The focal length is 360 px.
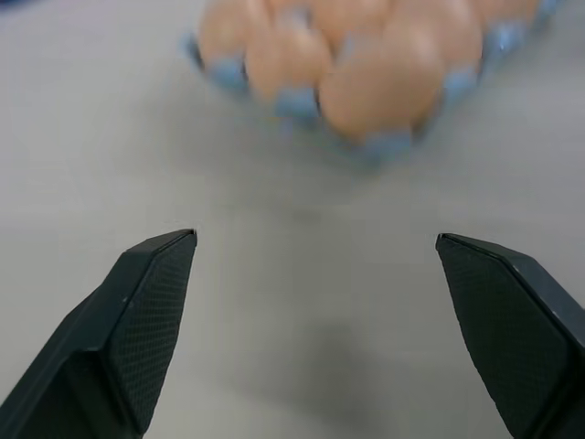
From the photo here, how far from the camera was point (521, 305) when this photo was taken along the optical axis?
2.60 inches

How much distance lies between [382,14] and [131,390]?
0.150m

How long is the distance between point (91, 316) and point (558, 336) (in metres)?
0.078

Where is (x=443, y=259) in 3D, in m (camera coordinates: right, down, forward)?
(0.043, 0.011, 0.101)

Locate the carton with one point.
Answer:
[297, 102]

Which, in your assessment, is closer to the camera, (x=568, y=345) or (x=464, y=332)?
(x=568, y=345)

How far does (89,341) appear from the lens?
0.184ft

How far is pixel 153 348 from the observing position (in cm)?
7.1

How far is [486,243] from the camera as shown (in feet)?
0.290

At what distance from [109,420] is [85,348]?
0.051ft

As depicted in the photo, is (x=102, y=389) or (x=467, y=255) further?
(x=467, y=255)

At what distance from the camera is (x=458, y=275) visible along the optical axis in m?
0.092

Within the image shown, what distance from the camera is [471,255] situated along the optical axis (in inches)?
3.37

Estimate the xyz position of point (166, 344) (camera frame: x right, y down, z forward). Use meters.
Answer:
(-0.027, 0.027, 0.078)

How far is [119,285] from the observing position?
66 millimetres

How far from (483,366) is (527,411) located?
0.013 m

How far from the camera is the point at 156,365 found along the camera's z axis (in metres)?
0.073

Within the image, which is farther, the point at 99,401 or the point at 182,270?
the point at 182,270
